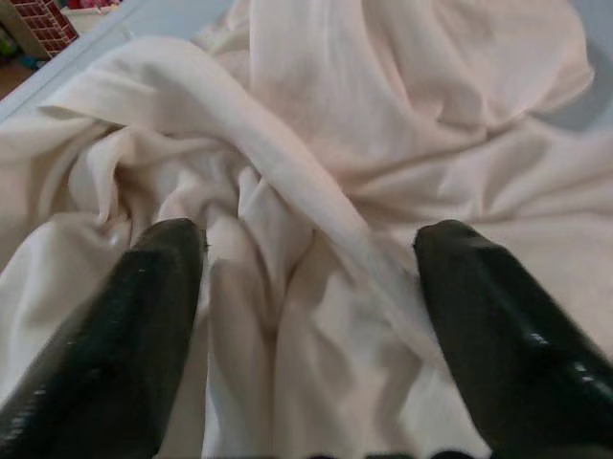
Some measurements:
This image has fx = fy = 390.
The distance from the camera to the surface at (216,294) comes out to 0.102 m.
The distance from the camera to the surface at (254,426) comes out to 0.091 m.
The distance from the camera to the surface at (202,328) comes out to 0.098 m.
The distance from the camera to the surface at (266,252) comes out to 0.113 m.
